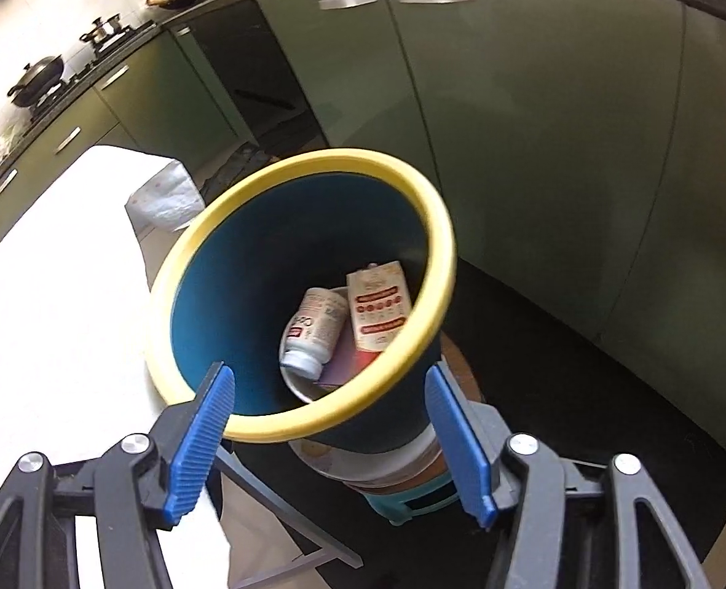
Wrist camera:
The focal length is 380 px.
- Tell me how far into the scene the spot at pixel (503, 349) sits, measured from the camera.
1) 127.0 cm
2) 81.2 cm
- 2
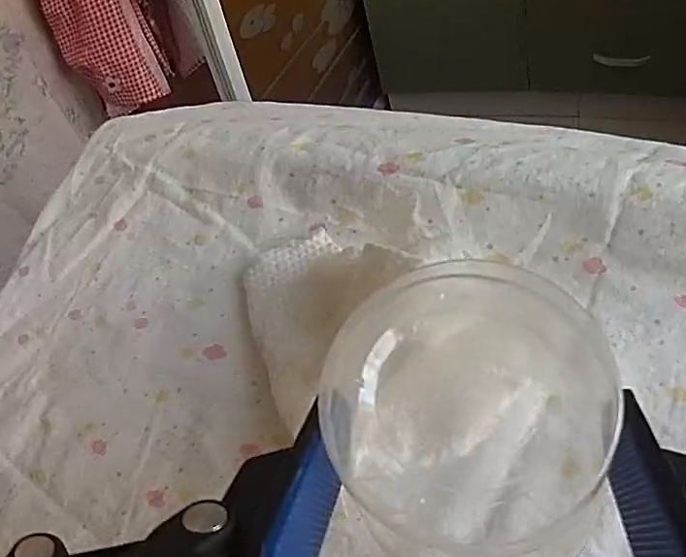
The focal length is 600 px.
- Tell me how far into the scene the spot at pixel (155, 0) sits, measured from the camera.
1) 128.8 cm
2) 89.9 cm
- 2
